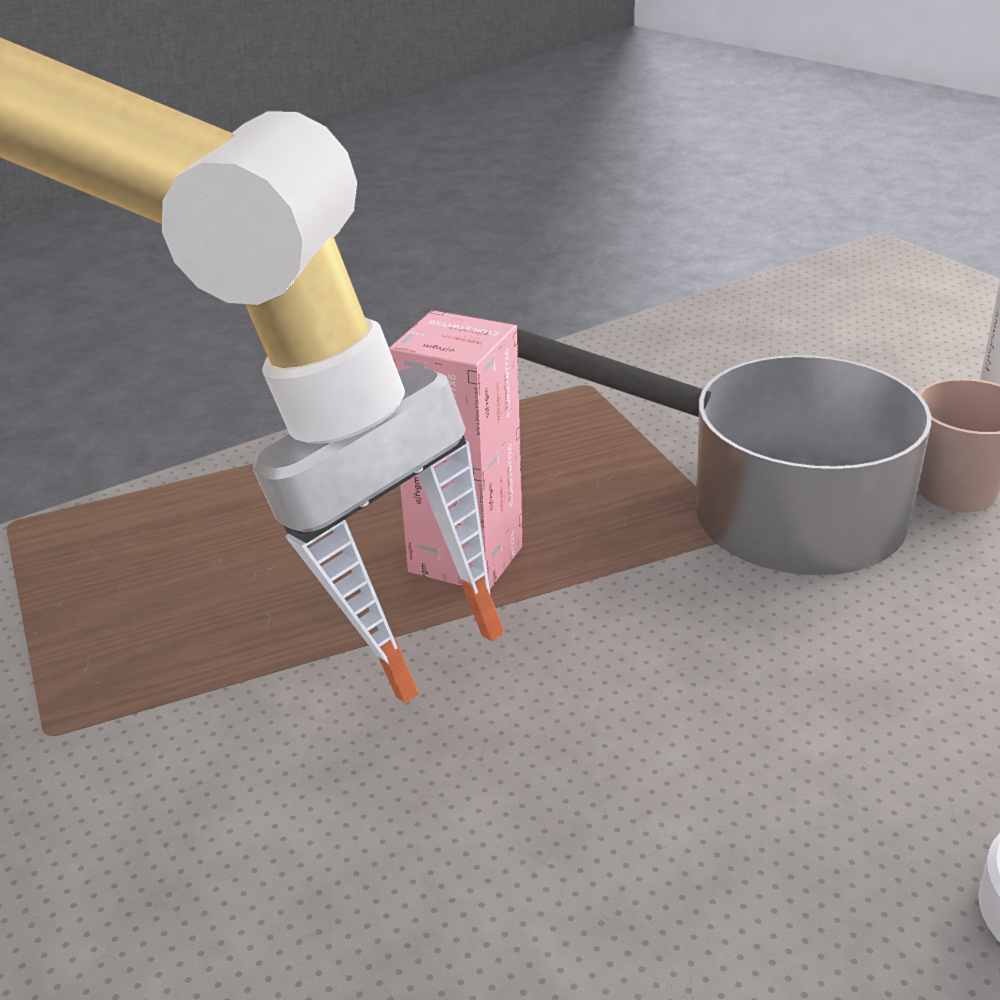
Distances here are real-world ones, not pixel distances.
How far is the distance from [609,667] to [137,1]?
2.997 meters

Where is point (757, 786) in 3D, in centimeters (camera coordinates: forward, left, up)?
(77.5, -15.6, -17.4)

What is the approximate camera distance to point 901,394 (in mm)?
989

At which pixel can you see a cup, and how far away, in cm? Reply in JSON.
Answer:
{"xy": [962, 453], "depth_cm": 96.9}

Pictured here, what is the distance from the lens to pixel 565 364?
1.007 metres

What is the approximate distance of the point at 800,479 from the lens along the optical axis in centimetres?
89.9

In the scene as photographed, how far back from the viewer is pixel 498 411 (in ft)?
2.901

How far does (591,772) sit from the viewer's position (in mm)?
789

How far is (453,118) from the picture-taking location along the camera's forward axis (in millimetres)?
3881

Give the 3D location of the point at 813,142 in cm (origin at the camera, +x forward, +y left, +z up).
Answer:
(359.5, -88.2, 100.6)

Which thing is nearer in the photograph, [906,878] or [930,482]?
[906,878]

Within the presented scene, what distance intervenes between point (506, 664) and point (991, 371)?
1.723 ft

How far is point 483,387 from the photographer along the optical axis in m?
0.852

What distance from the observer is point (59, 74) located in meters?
0.564

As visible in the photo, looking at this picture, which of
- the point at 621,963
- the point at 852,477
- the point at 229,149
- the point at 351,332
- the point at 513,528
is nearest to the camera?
the point at 229,149

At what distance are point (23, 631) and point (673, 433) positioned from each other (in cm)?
55.6

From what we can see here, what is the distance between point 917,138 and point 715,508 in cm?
299.7

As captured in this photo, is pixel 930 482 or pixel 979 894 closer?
pixel 979 894
